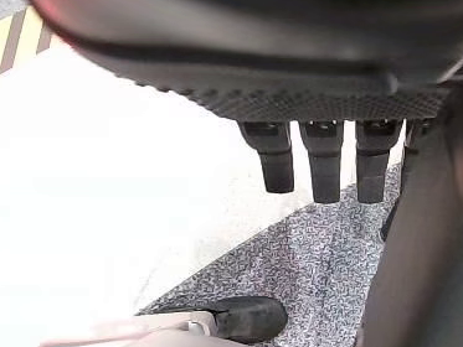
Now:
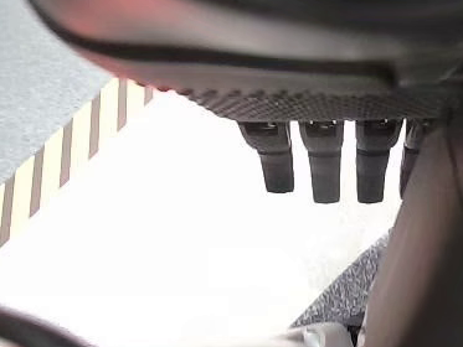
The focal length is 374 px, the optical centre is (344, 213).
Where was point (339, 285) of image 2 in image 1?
[211, 272]
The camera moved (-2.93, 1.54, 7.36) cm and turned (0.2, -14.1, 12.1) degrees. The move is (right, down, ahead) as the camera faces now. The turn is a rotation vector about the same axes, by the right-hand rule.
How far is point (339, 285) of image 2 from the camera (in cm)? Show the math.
In image 1: (211, 272)
Lens distortion: small
Without the rotation = (211, 272) rotated by (-0.2, 14.1, -12.1) degrees = (322, 286)
Shift in x = 322 - 339 = -17 px
Pixels from centre = 322 - 344 = -22 px
Depth = (focal length * move right - pixels from centre * move ahead) / shift = (374 * (-2.93) - (-22) * 7.36) / (-17) = (-1095.82 - (-161.92)) / (-17) = -933.9 / (-17) = 54.9 cm
